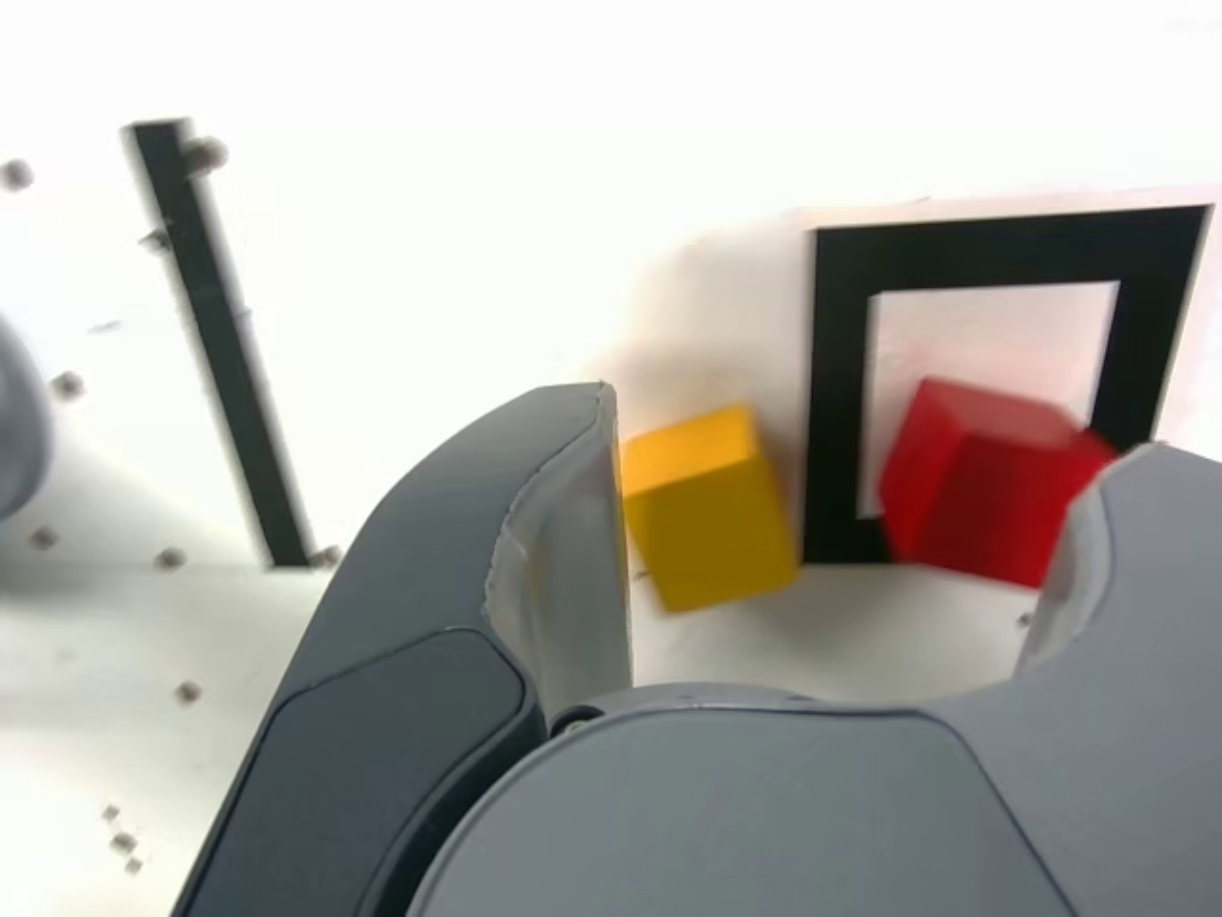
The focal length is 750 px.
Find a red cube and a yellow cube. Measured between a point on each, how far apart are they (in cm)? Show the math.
Red cube: pixel (984, 480), depth: about 18.0 cm
Yellow cube: pixel (707, 509), depth: about 19.9 cm
Difference across the image: about 6.5 cm
Depth difference = 19.9 - 18.0 = 1.9 cm
Distance = sqrt(difference across the image^2 + depth difference^2) = sqrt(6.5^2 + 1.9^2) = 6.8 cm
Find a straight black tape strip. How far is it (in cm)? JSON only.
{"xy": [220, 344], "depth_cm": 23.6}
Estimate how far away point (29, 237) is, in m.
0.228
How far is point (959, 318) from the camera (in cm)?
20.4
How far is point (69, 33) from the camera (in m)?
0.202
